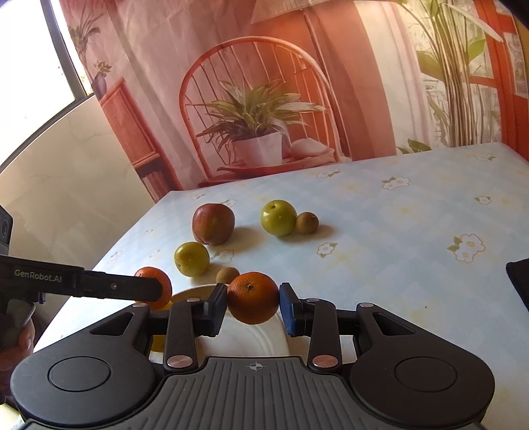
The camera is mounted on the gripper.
Is the 5 cm finger gap wide enough to fit the red apple? -> no
From the plate located at (237, 339), is the red apple down or up in the frame? -> up
depth check: moving the red apple to the plate located at (237, 339), does it go closer to the camera or farther from it? -> closer
On the screen, to get to the green fruit located at (278, 214), which vertical direction does the plate located at (237, 339) need to take? -> up
Check this for me: is the green fruit located at (278, 214) narrower than 6 cm? -> yes
